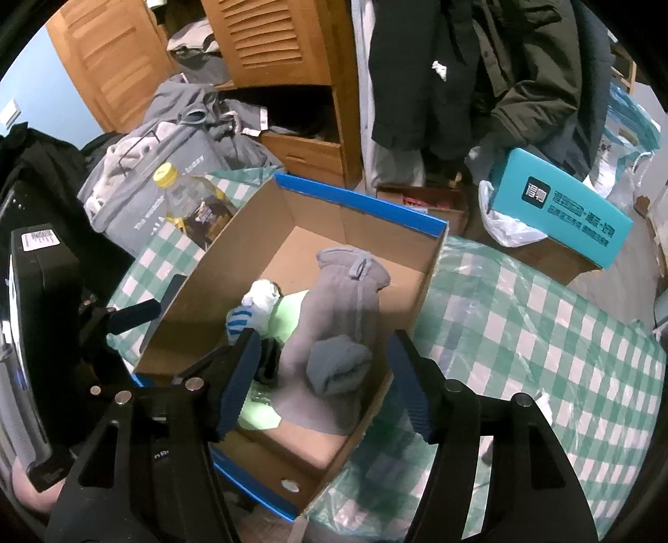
The distance between the lens and the spot at (402,412) is 24 cm.
In camera coordinates, the spot at (454,99) has a depth of 37 cm.
Looking through the camera, the spot at (260,60) is about 54 cm away.
In this image, the depth of the spot at (137,292) is roughly 40 cm.
